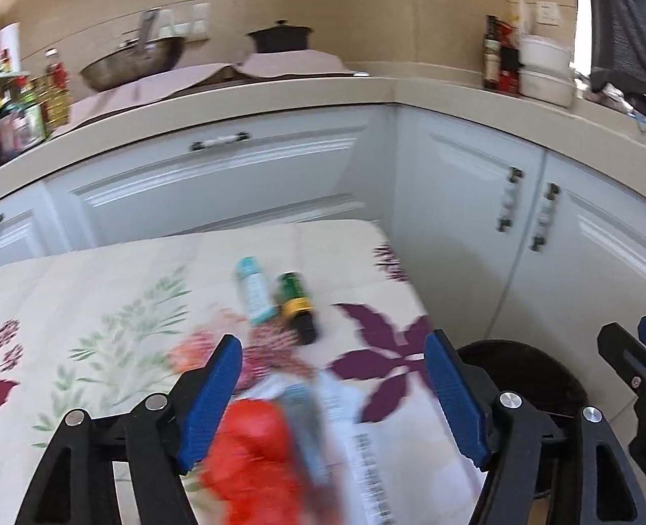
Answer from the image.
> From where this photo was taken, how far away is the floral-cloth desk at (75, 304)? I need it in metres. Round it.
The distance between the lens and the floral-cloth desk at (75, 304) is 0.28 m.
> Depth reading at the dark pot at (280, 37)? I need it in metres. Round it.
The z-distance from the camera to the dark pot at (280, 37) is 0.69 m.
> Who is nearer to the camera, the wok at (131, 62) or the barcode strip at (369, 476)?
Measured from the camera, the closer of the wok at (131, 62) and the barcode strip at (369, 476) is the barcode strip.
